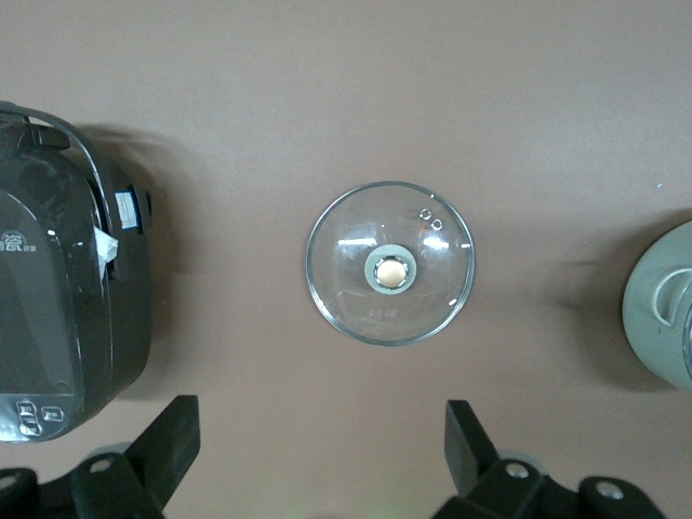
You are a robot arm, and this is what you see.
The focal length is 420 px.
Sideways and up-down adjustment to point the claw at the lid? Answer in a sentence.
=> Move 6.3 centimeters to the right and 2.9 centimeters up.
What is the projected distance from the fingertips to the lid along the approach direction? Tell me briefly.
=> Looks like 39.5 centimeters.
